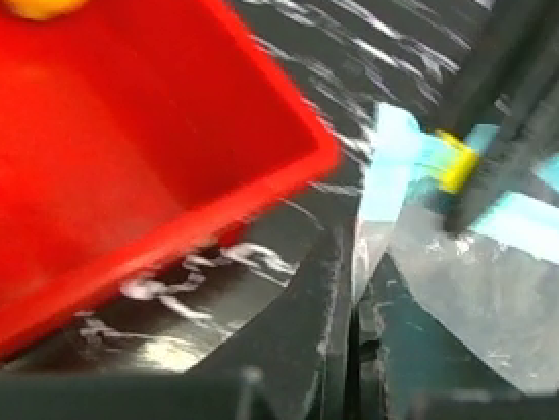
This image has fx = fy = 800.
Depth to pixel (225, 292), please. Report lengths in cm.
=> 45.7 cm, roughly.
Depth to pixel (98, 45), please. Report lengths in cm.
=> 50.8 cm, roughly.
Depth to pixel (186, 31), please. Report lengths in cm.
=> 47.6 cm, roughly.
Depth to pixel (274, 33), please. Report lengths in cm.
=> 58.6 cm, roughly.
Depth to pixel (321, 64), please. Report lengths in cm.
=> 58.9 cm, roughly.
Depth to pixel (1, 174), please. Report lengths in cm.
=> 43.7 cm, roughly.
